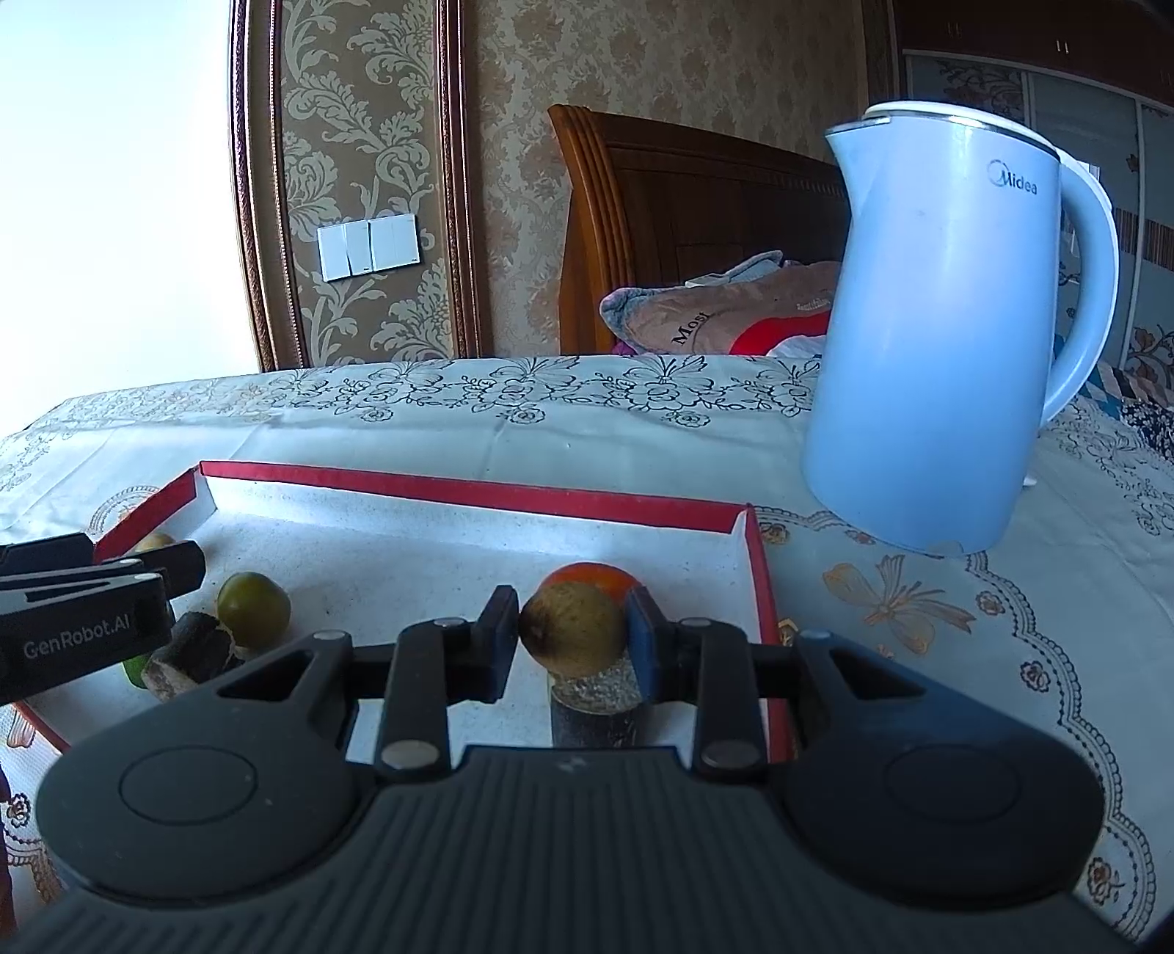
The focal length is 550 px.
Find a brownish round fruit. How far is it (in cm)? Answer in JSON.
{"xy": [572, 627], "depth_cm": 12.4}
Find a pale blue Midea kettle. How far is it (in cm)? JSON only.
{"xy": [939, 385], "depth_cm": 21.9}
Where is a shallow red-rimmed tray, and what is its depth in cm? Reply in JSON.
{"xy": [373, 555], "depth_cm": 25.5}
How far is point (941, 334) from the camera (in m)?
0.212
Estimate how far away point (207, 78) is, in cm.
52.3
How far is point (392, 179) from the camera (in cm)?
78.4
